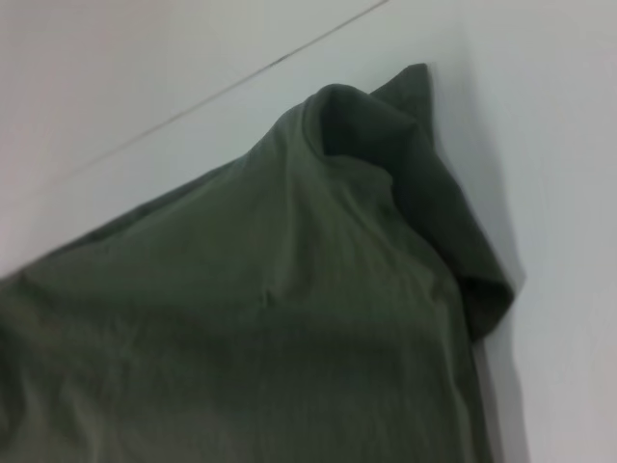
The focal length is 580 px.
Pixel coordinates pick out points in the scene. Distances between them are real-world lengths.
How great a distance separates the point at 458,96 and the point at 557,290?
4.56 inches

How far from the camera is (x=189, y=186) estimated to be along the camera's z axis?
1.430ft

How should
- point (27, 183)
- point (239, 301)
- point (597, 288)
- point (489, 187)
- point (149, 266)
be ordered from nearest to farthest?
point (597, 288) → point (489, 187) → point (239, 301) → point (149, 266) → point (27, 183)

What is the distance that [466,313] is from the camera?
0.270 m

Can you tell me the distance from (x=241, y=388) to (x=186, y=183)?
167mm

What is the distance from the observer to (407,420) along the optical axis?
0.276m

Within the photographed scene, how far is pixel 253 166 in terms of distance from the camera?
1.093 feet

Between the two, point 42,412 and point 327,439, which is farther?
point 42,412

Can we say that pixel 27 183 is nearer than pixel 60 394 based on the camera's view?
No

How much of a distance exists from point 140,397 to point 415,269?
0.233 metres

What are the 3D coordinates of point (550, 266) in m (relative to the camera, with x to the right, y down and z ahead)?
(0.105, 0.015, 0.262)

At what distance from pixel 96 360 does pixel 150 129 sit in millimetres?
191

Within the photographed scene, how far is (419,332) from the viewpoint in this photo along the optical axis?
0.283 m

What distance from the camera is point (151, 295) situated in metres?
0.419

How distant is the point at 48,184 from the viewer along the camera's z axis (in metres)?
0.581

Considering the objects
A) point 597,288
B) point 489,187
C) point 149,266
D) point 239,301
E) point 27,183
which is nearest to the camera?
point 597,288

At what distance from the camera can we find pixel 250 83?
425 millimetres

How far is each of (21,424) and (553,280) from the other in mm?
440

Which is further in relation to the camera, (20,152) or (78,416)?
(20,152)

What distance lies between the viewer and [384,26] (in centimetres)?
35.7

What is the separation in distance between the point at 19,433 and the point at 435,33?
0.447 metres

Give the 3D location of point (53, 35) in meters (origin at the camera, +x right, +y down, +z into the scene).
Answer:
(-0.294, -0.224, 0.665)

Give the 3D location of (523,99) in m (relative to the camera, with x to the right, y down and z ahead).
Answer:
(0.102, -0.066, 0.289)
